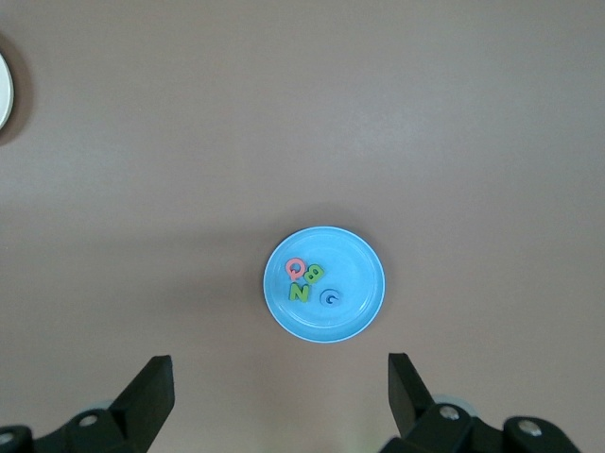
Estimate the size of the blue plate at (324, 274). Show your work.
True span ≈ 19.8 cm
Opposite edges: (264, 284), (385, 284)
Apparent span = 385 - 264 = 121 px
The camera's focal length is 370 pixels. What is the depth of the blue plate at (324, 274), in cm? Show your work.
Distance = focal length × true span / apparent span = 370 × 19.8 / 121 = 60.5 cm
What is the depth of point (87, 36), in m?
0.583
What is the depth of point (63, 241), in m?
0.638
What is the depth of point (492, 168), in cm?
57.8
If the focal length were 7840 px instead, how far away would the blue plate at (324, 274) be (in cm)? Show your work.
Distance = focal length × true span / apparent span = 7840 × 19.8 / 121 = 1282.9 cm
